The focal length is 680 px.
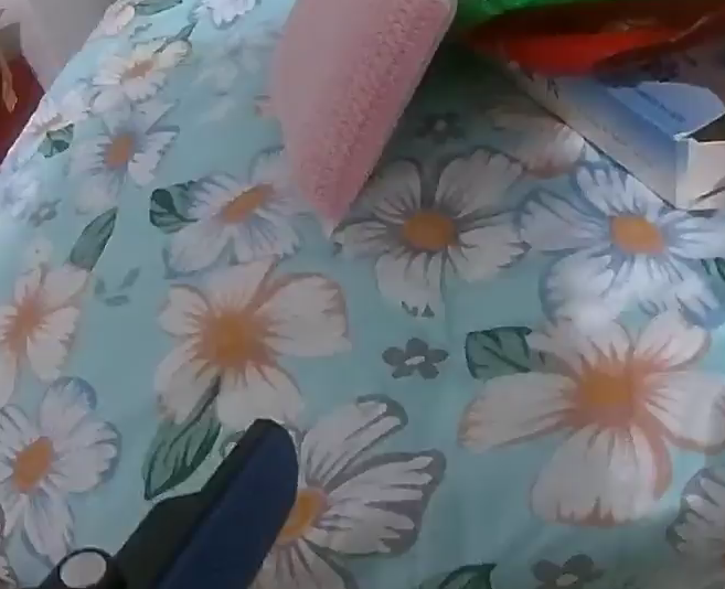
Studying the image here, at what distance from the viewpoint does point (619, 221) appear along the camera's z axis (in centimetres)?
20.7

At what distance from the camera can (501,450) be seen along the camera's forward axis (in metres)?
0.176

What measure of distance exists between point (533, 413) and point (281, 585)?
0.281 feet

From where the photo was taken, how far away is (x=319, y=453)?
0.631ft

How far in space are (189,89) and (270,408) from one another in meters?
0.191

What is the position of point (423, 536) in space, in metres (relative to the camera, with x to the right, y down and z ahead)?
(0.013, 0.063, 0.170)

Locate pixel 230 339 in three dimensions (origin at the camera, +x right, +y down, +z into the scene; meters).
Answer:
(-0.045, 0.015, 0.227)

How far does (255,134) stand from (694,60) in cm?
18.3

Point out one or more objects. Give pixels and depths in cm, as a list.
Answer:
- small blue-white box [651, 132]: 18.7 cm
- blue floral cloth [618, 386]: 17.6 cm

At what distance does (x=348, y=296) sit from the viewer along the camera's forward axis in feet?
0.728

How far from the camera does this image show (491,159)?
239mm

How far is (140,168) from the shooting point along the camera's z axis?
30.0 cm

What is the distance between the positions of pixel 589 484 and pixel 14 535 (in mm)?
194

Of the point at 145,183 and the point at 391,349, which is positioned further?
the point at 145,183

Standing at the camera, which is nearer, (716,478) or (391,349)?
(716,478)

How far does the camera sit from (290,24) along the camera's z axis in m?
0.275

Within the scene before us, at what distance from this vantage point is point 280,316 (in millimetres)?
225

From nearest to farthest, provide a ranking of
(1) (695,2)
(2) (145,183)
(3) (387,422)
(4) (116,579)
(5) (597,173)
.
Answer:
(4) (116,579)
(1) (695,2)
(3) (387,422)
(5) (597,173)
(2) (145,183)
